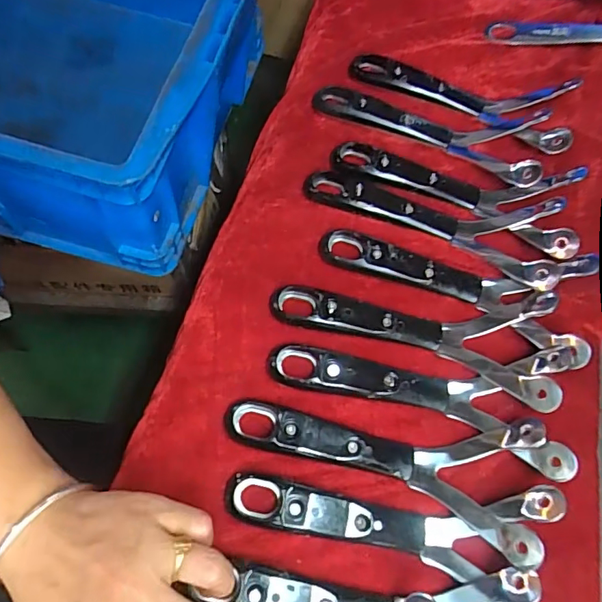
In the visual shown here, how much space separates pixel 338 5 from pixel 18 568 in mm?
532

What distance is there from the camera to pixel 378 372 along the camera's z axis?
348mm

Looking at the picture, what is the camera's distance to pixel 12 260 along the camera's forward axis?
28.12 inches

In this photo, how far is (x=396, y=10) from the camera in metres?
0.50

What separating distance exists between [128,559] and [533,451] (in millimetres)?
250

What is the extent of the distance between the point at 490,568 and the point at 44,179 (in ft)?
1.32

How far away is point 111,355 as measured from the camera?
1.02 meters

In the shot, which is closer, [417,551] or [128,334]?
[417,551]

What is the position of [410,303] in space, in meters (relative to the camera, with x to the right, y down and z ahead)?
(0.083, 0.002, 0.375)

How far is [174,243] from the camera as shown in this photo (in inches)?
18.71

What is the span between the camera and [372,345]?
0.36 meters

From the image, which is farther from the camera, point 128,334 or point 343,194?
point 128,334

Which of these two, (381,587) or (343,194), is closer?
(381,587)

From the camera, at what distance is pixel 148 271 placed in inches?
18.83

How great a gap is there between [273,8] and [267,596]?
114.0 centimetres

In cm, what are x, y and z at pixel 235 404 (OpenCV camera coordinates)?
(-4.4, 7.0, 33.8)

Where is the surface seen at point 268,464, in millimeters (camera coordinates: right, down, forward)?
(-21, 107, 325)

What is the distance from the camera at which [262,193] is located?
0.41 metres

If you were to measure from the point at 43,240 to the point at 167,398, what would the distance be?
247 millimetres

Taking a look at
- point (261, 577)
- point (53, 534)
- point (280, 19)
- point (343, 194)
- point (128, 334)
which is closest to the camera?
point (53, 534)

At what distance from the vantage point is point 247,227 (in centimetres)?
39.8

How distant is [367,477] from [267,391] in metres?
0.09

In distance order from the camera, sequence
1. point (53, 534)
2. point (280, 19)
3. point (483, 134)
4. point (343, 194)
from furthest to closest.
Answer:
point (280, 19) > point (483, 134) > point (343, 194) > point (53, 534)
